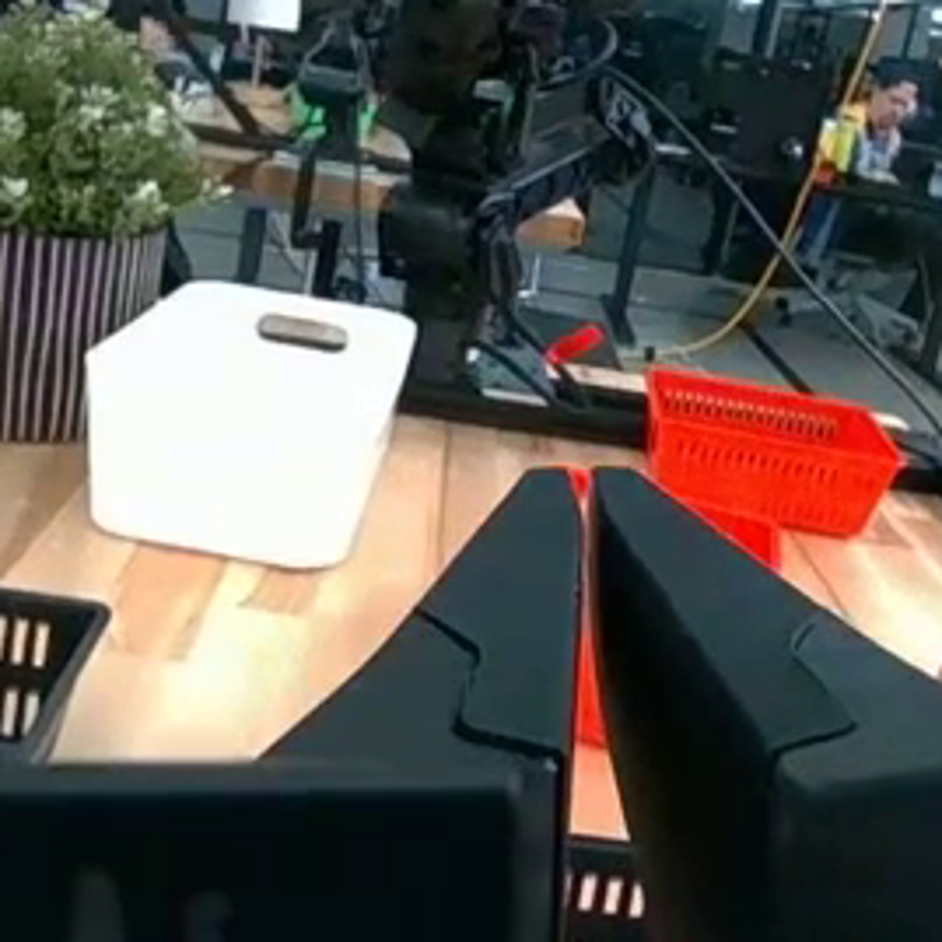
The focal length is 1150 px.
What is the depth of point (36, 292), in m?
0.592
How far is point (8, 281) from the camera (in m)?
0.588
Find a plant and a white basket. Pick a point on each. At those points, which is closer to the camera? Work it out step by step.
Plant: pixel (33, 131), depth ≈ 58.5 cm
White basket: pixel (243, 418), depth ≈ 51.1 cm
Comparison: 51.1 < 58.5
Answer: white basket
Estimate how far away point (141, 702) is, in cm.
41.6
